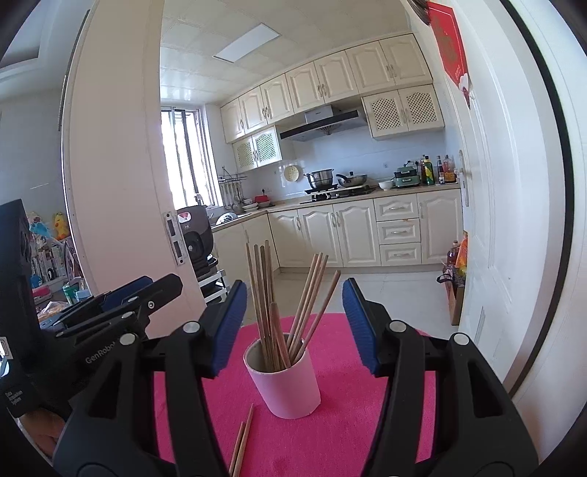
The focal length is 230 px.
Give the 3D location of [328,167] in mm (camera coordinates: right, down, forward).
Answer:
(401, -706, 2647)

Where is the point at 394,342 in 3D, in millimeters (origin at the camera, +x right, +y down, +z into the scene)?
(37, 43, 71)

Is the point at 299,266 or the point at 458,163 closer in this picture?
the point at 458,163

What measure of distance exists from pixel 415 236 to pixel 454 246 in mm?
393

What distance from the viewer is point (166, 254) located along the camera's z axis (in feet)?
1.67

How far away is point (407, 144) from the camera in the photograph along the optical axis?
2.07m

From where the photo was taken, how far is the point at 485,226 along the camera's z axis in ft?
1.86

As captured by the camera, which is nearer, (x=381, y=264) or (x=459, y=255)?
(x=459, y=255)

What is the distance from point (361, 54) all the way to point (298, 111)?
96.6cm

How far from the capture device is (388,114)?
1900 mm

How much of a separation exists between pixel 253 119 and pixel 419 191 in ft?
6.87

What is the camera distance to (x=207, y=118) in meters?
2.66

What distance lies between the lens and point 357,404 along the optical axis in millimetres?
233

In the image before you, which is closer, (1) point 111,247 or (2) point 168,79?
(1) point 111,247

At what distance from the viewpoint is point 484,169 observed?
19.30 inches

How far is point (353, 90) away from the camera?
1915 millimetres

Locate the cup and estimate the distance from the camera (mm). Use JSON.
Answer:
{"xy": [283, 382], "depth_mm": 213}

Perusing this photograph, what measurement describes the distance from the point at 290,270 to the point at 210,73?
245.3 cm
